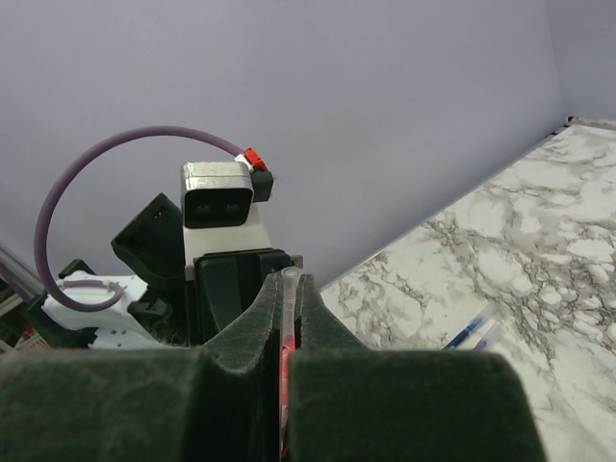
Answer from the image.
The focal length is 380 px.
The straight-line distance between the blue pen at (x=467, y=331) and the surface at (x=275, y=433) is 51 cm.
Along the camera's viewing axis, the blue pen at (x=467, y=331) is 52 cm out.
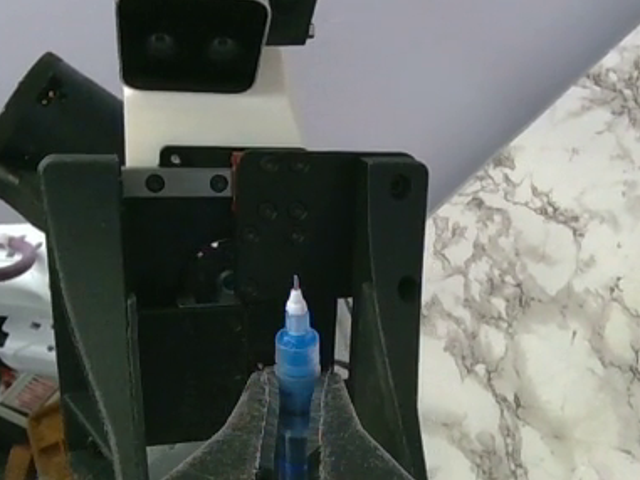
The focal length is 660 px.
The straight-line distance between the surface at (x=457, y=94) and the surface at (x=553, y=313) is 30 cm.
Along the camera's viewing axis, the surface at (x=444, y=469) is 51 cm out.
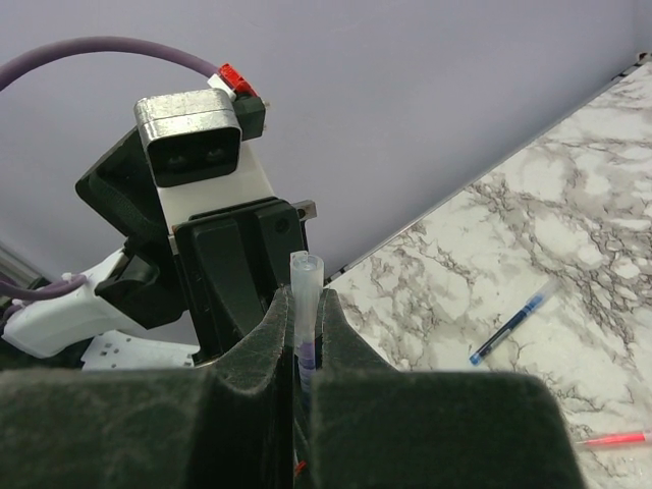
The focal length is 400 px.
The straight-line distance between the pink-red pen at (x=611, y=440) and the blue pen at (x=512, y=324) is 15 cm.
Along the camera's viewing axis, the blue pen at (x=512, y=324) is 47 cm out.
